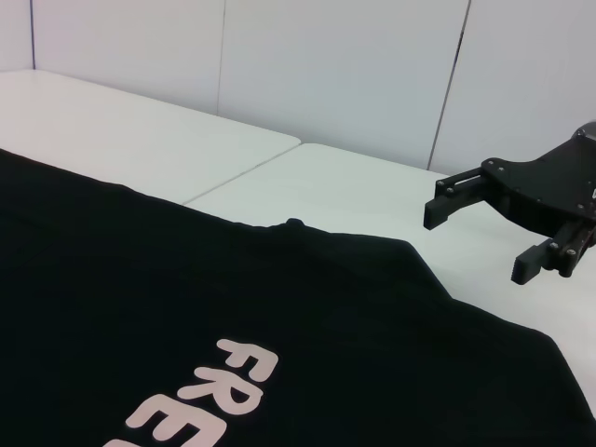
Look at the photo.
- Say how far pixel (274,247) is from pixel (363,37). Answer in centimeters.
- approximately 43.9 cm
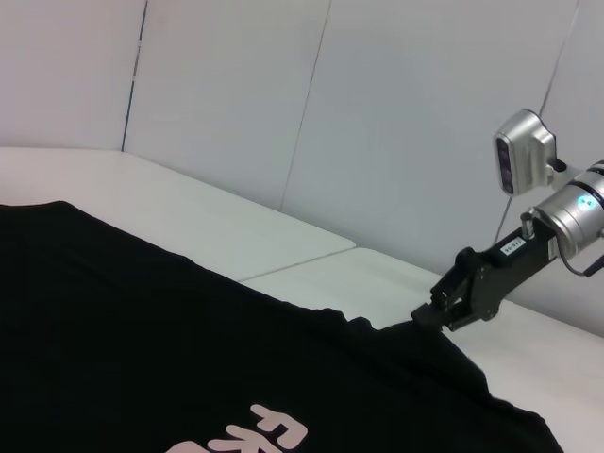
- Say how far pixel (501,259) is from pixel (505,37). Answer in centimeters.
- approximately 41.4 cm
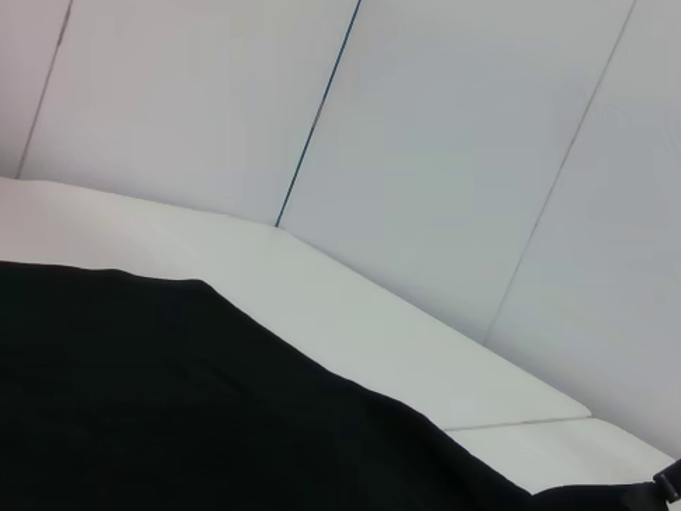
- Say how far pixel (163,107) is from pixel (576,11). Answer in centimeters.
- approximately 49.9 cm
